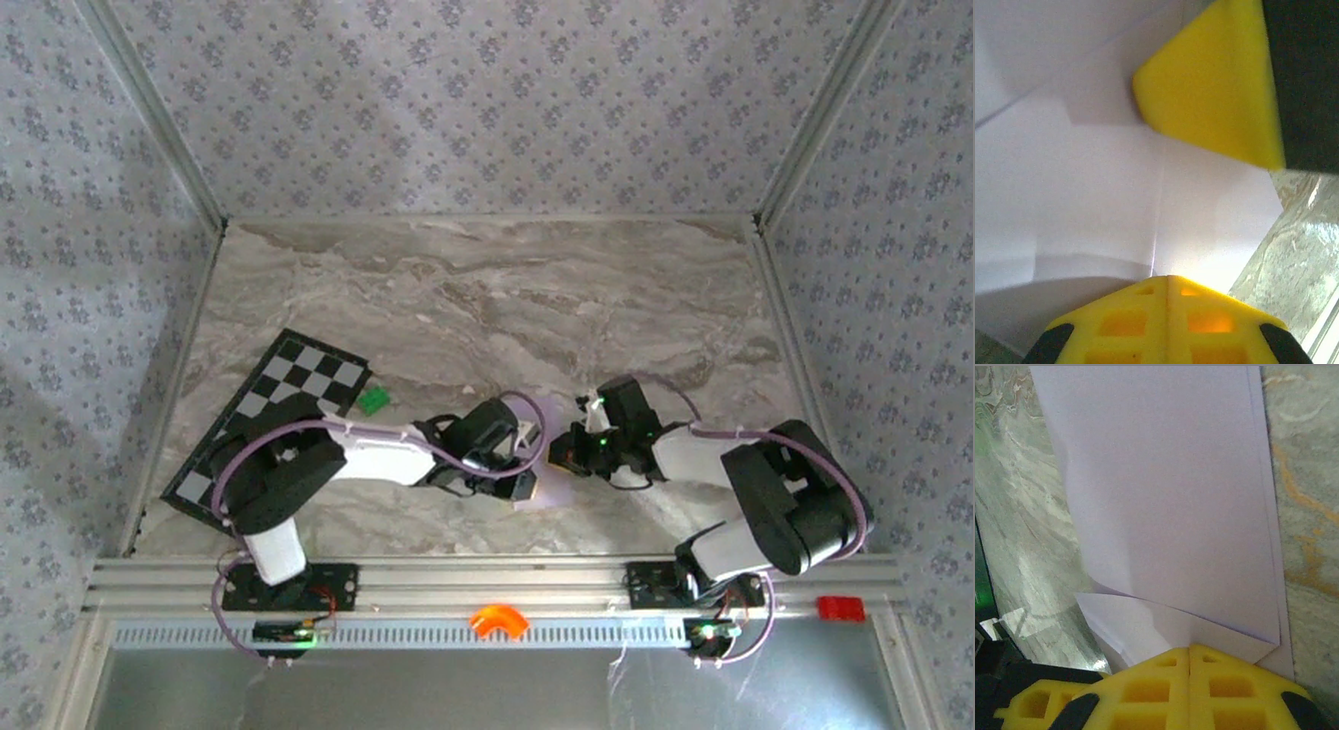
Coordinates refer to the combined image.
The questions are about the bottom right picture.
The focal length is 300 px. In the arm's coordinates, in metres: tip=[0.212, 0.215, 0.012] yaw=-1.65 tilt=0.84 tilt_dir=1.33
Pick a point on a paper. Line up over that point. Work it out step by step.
Paper: at (1171, 503)
Where the gripper would land: (1194, 657)
Offset right in the picture ≈ -0.007 m
Offset up in the picture ≈ 0.049 m
Picture right, in the arm's axes = (cos(yaw), sin(yaw)) = (cos(-1.65), sin(-1.65)) = (-0.079, -0.997)
Picture up, in the arm's axes = (-sin(yaw), cos(yaw)) = (0.997, -0.079)
Move = offset right * picture right + offset up * picture up = -0.007 * (-0.079, -0.997) + 0.049 * (0.997, -0.079) = (0.049, 0.003) m
New position = tip + move = (0.212, 0.215) + (0.049, 0.003) = (0.261, 0.218) m
Length of the move = sqrt(0.049^2 + 0.003^2) = 0.049 m
Lined up before the move (within 0.02 m)? 0.049 >= 0.02, so no
